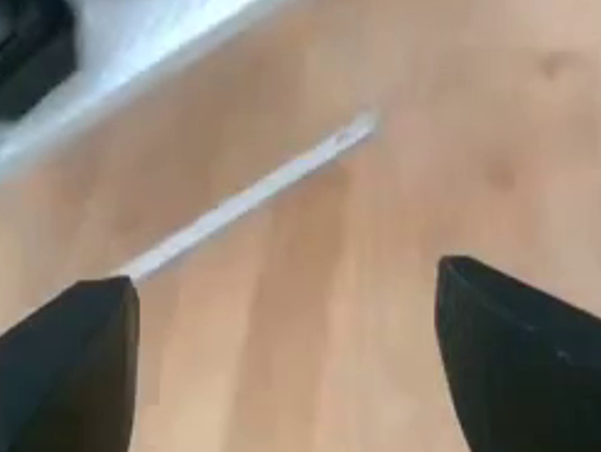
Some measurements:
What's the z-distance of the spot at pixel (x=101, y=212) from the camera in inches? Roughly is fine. Roughly 21 inches.
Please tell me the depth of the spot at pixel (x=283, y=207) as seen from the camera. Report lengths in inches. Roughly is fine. 20 inches.
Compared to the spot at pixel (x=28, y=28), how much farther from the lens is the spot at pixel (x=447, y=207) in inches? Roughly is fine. The spot at pixel (x=447, y=207) sits 3 inches further back.
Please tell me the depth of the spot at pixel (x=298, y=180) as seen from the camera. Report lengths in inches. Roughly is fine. Estimated at 20 inches.
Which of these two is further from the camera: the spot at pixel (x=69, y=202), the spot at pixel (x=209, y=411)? The farther one is the spot at pixel (x=69, y=202).
